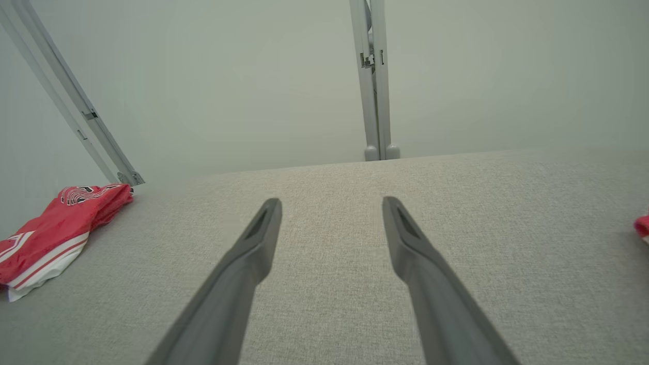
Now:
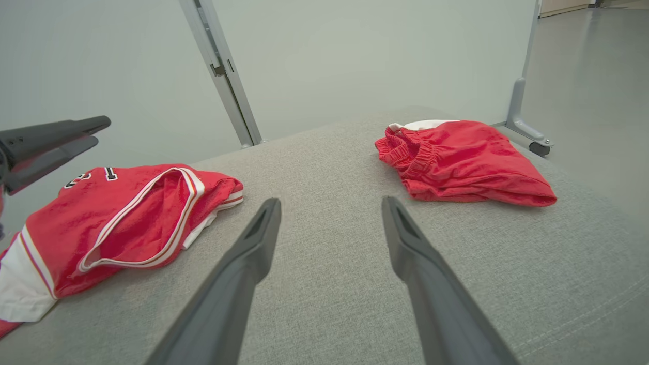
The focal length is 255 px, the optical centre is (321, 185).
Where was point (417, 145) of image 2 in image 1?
out of view
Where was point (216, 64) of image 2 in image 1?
[366, 54]
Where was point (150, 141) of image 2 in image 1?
[280, 126]
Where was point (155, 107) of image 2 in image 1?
[292, 93]
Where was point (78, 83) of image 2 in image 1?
[230, 60]
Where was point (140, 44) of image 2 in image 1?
[294, 25]
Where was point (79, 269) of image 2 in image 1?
hidden
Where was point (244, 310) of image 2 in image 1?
on the gripper
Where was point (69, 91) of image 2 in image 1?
[221, 67]
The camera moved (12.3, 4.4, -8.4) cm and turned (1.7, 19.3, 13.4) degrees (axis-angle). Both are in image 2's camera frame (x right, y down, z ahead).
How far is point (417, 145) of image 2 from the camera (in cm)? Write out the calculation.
In image 1: out of view, so can't triangulate
Estimated depth ≈ 29.8 cm
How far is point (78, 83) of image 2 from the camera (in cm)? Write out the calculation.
In image 1: (230, 60)
Lens distortion: too large to triangulate
Estimated depth ≈ 68.5 cm
